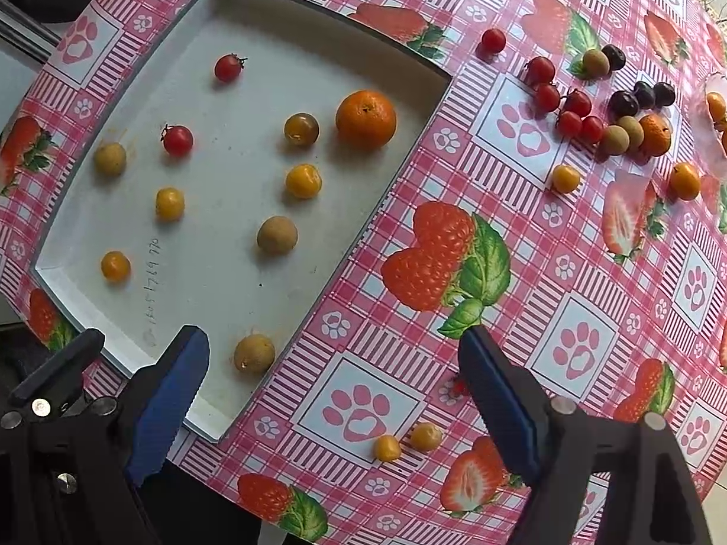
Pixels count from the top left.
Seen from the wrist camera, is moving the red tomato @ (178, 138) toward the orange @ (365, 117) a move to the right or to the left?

right

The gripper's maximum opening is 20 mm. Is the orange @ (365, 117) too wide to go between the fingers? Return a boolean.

True

